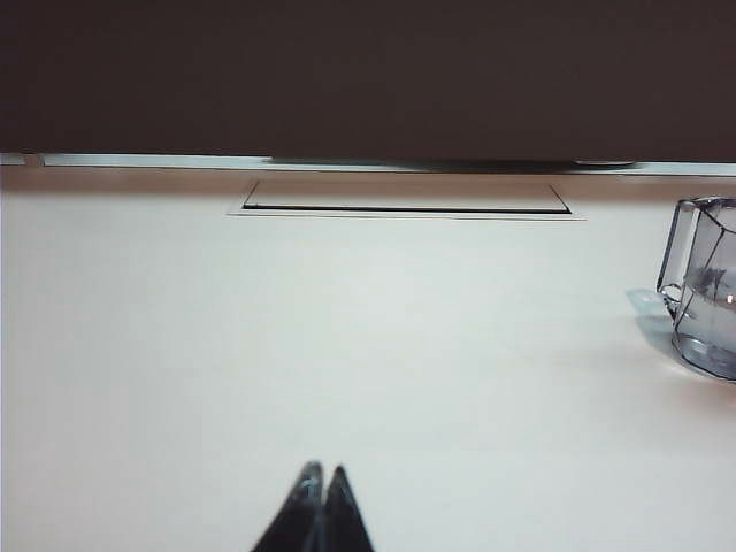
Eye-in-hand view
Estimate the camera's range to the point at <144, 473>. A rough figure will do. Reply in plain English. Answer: The camera is separated from the point at <144, 473> by 285 millimeters.
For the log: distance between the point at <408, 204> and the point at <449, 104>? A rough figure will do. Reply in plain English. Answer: The point at <449, 104> lies at a distance from the point at <408, 204> of about 146 millimeters.
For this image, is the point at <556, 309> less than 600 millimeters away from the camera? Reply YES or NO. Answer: YES.
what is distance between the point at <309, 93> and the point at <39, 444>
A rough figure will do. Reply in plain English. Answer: A string stretched from the point at <309, 93> to the point at <39, 444> would measure 493 millimeters.
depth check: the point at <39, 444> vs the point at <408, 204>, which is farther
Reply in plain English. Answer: Looking at the point at <39, 444> and the point at <408, 204>, the one further back is the point at <408, 204>.
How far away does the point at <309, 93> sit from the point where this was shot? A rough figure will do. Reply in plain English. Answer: As far as I can tell, the point at <309, 93> is 655 millimeters from the camera.
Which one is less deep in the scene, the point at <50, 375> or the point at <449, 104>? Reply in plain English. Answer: Between the point at <50, 375> and the point at <449, 104>, the one more in the foreground is the point at <50, 375>.
